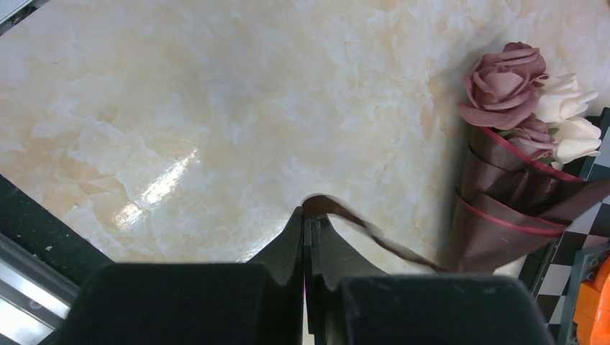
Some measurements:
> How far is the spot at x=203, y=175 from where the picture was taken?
~21.7 centimetres
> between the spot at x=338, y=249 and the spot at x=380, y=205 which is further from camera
The spot at x=380, y=205
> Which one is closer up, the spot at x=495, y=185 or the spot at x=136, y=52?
The spot at x=136, y=52
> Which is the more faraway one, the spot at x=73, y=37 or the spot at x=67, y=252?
The spot at x=67, y=252
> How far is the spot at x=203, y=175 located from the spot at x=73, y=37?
~10.9 centimetres
